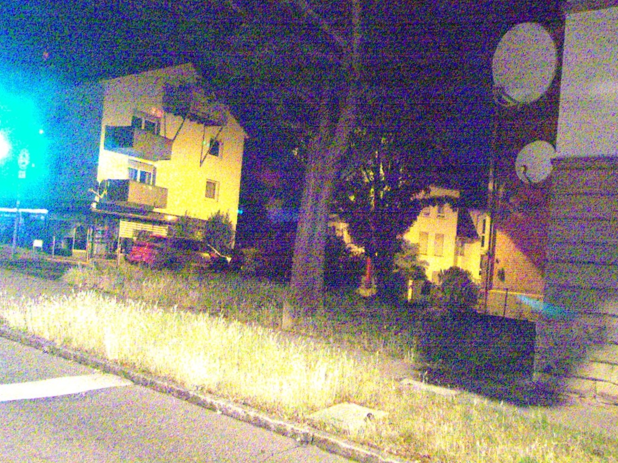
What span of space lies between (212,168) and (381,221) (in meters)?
18.0

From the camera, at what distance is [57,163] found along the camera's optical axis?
32990 mm

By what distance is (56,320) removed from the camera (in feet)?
25.4

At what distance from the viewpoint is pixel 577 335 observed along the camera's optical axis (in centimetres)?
678

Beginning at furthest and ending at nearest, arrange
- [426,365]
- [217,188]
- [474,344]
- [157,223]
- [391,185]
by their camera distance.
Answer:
[217,188], [157,223], [391,185], [474,344], [426,365]

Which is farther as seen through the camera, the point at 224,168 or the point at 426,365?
the point at 224,168

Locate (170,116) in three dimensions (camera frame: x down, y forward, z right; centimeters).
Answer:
(-649, 3386, -807)

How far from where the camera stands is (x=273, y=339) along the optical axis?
851cm

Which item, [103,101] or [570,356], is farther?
[103,101]

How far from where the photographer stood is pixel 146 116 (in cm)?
3280

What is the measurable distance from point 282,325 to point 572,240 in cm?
521

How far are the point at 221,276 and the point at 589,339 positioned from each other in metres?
11.2

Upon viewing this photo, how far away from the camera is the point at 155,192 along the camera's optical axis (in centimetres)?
3170

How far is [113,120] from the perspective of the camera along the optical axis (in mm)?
30807

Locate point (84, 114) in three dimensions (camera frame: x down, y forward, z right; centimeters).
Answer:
(-602, 3127, -1194)

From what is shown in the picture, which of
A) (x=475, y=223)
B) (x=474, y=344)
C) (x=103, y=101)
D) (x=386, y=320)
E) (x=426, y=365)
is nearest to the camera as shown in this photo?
(x=426, y=365)

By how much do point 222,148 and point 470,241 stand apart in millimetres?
20004

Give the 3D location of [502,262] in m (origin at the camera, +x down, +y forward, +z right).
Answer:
(1.17, 21.38, 7.59)

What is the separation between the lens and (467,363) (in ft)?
26.6

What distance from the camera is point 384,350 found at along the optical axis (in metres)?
8.70

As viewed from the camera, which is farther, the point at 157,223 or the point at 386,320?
the point at 157,223

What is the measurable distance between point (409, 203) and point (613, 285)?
52.7 ft

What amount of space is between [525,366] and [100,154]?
26.7 meters
